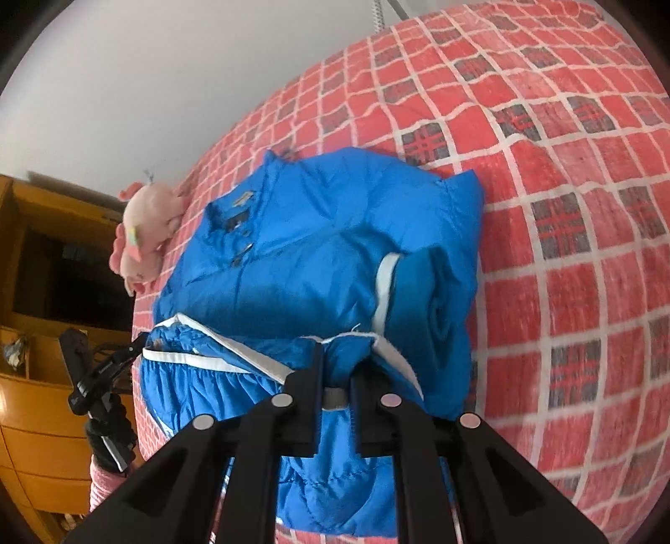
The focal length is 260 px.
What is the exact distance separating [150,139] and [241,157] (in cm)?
68.7

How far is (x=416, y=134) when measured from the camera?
0.651 feet

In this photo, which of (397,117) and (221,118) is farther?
(221,118)

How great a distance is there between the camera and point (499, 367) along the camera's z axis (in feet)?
0.452

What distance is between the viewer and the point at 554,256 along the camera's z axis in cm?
12.4

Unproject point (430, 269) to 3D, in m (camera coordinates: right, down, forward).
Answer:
(0.053, -0.008, 0.137)

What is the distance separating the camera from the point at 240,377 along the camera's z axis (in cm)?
16.5

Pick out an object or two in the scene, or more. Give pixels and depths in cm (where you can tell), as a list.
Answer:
- jacket (317, 260): 18.9 cm
- folded sleeve (431, 301): 13.5 cm
- wooden cabinet (47, 334)

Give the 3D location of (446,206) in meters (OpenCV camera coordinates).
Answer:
(0.070, -0.049, 0.147)

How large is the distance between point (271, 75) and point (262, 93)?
7.0cm

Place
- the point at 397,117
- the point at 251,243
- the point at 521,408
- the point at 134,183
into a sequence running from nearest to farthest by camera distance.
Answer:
1. the point at 521,408
2. the point at 397,117
3. the point at 251,243
4. the point at 134,183

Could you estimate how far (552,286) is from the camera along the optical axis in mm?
123

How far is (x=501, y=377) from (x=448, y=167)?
0.535 feet

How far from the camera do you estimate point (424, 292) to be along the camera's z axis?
0.134 metres

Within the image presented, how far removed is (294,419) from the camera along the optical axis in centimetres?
7.2

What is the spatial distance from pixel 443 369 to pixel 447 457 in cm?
6.9

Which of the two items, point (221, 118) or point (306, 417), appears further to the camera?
point (221, 118)

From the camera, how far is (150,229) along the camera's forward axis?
0.495m
